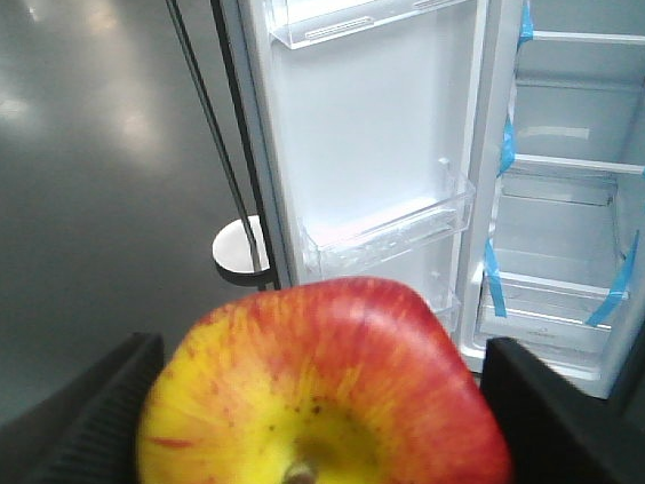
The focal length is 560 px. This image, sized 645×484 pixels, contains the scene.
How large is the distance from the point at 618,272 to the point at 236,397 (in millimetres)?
1333

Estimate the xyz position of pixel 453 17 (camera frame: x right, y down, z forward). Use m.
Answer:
(0.173, -0.298, 0.748)

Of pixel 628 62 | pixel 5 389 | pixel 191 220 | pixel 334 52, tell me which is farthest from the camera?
pixel 191 220

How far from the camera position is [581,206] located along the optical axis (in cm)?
146.0

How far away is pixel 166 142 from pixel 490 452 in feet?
8.44

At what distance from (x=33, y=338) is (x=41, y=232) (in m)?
0.53

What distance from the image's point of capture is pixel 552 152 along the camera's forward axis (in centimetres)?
147.4

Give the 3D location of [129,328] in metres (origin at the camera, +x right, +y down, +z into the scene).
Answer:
(-0.575, 0.260, 1.701)

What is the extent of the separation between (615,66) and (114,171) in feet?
6.20

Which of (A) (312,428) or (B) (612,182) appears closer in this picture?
(A) (312,428)

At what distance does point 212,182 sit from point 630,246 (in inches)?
60.43

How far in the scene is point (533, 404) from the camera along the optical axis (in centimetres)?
8.9

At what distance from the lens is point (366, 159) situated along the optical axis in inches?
33.27

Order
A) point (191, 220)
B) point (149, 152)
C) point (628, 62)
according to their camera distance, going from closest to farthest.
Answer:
point (628, 62), point (191, 220), point (149, 152)

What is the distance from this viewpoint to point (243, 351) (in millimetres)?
96

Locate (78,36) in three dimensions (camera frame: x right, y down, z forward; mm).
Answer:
(-1497, -1265, 3486)

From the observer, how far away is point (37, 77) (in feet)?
10.22

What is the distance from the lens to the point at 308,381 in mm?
94

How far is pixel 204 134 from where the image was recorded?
2.53 metres

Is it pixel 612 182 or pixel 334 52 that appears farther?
pixel 612 182

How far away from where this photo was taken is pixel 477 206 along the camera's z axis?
1044 mm

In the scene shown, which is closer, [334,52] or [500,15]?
[334,52]

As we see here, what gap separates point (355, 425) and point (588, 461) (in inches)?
1.41
